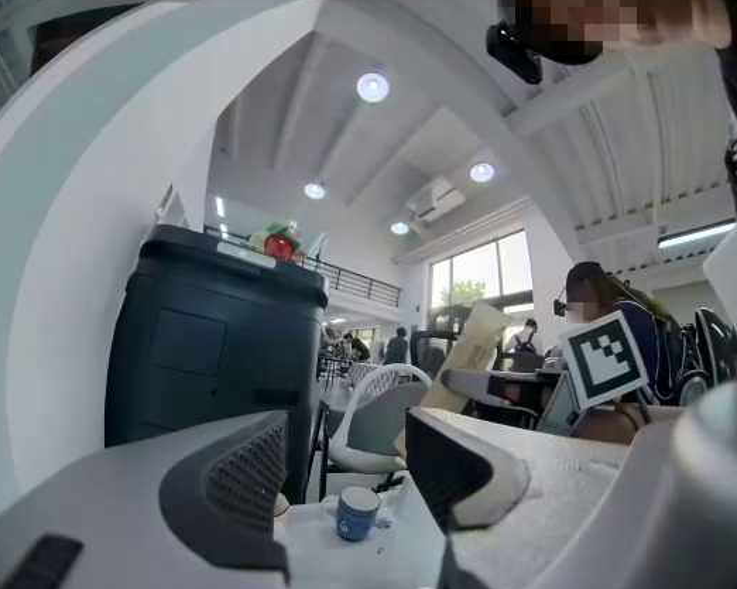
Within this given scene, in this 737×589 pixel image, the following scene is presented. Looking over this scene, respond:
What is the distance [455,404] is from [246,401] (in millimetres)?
426

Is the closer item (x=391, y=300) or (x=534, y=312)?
(x=534, y=312)

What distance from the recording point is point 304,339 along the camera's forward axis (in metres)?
0.534

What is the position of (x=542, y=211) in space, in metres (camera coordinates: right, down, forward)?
(1.778, -0.851, 1.786)

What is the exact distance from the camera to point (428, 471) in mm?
71

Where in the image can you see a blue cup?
(356,514)

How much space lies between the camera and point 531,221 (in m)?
4.330

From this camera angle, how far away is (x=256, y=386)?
420mm

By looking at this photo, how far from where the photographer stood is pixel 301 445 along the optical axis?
0.474m

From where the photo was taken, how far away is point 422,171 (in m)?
5.045

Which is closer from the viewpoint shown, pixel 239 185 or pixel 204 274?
pixel 204 274

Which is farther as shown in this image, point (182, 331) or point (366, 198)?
point (366, 198)

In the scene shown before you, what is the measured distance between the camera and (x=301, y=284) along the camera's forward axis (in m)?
0.502

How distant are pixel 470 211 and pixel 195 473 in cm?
626.1

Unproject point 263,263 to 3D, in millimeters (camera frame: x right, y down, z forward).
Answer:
(-225, -69, 424)

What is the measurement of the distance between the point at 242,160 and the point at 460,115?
6045 millimetres

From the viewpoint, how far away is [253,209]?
5335 mm

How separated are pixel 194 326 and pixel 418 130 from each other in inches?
210.57
